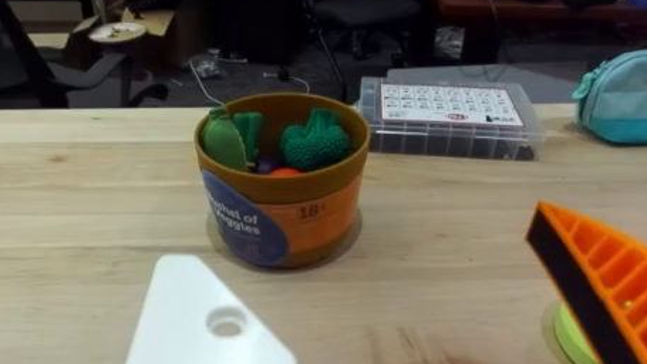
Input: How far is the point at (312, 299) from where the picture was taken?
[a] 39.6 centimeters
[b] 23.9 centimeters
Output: [a] 39.6 centimeters
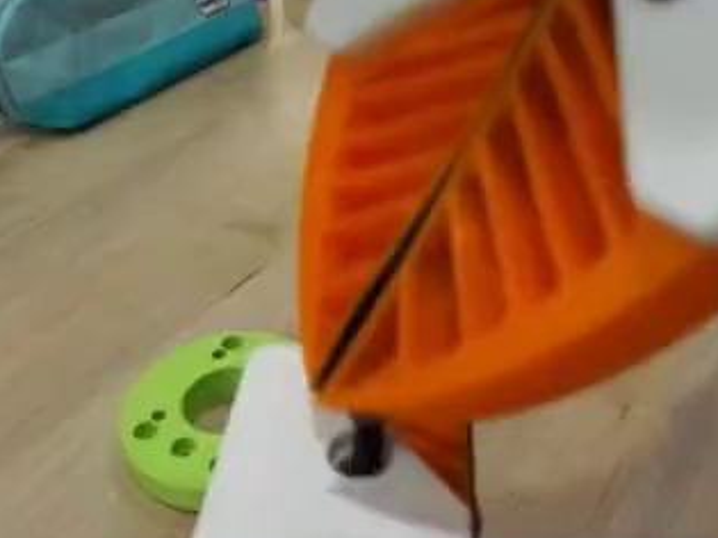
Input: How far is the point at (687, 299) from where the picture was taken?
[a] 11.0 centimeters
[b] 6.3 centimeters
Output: [a] 11.0 centimeters
